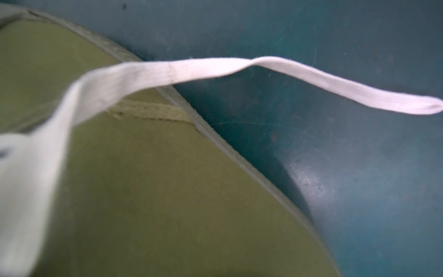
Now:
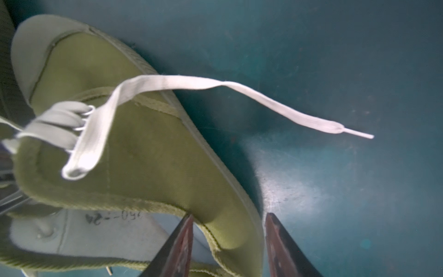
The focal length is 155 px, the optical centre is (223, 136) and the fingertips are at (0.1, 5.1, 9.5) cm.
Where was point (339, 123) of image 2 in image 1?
[437, 98]
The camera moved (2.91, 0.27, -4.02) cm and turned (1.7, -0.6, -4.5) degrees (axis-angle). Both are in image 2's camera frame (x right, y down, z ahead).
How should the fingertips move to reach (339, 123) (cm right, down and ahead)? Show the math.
Same point in image 1: (437, 98)
Lens distortion: small
Without the rotation = (437, 98) rotated by (-1.7, 0.6, 4.5) degrees = (443, 119)
Shift in x = 443 - 339 = 104 px
Pixels from centre = 443 - 223 = 220 px
Depth = (focal length × move right - pixels from centre × move ahead) / shift = (155 × 2.91 - 220 × (-4.02)) / 104 = (451.05 - (-884.4)) / 104 = 1335.45 / 104 = 12.8 cm
Right of the camera = (x - centre x) × depth / focal length = (339 - 223) × 12.8 / 155 = 9.6 cm
Down from the camera = (y - centre y) × depth / focal length = (123 - 136) × 12.8 / 155 = -1.1 cm
From the fingertips = (right, down, depth) - fingertips = (9.6, -1.1, 12.8) - (0.1, 5.1, 9.5) = (9.5, -6.2, 3.3) cm
Would closing now pinch that exact spot? no
